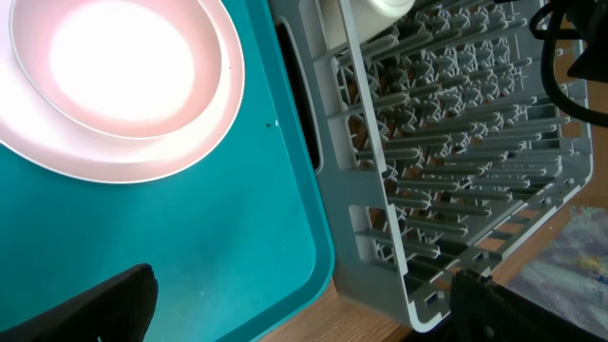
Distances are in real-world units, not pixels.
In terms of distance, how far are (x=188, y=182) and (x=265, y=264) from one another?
0.11 metres

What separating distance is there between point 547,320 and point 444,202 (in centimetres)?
39.7

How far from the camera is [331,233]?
33.7 cm

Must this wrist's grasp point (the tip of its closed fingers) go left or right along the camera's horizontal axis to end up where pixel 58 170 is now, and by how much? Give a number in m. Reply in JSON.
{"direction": "left", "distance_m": 0.164}

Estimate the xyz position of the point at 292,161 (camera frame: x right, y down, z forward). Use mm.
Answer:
(-13, -10, 323)

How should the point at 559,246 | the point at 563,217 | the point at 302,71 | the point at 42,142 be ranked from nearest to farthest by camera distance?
the point at 42,142 → the point at 302,71 → the point at 563,217 → the point at 559,246

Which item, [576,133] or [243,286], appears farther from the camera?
[576,133]

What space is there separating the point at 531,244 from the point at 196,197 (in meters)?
0.67

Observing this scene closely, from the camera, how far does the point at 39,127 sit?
0.694ft

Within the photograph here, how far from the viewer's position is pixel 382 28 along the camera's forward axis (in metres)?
0.26

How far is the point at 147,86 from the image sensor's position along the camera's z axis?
9.78 inches

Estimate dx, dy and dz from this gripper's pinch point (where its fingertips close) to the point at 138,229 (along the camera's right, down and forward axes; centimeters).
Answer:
(-13.4, 1.3, 15.3)

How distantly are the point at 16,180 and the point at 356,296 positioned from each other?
1.026 feet

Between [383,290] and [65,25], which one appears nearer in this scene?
[65,25]

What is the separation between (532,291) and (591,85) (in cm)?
58.2

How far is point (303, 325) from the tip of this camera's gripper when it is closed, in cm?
27.8

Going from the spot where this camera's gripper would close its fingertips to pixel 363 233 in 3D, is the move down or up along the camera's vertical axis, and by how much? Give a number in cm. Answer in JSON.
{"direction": "down", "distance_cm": 2.6}

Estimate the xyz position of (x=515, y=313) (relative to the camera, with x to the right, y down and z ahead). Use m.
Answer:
(0.047, 0.032, 0.068)

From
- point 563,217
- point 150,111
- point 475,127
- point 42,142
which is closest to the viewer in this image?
point 42,142

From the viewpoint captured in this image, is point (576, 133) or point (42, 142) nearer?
point (42, 142)

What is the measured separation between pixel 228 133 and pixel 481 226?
1.197 ft

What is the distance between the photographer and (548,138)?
21.70 inches

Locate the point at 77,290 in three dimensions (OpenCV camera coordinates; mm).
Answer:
(-169, 88, 227)

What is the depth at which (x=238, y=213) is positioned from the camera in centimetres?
29.4

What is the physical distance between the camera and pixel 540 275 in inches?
33.61

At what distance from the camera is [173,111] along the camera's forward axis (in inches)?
10.18

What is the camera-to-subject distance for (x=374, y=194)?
26.8cm
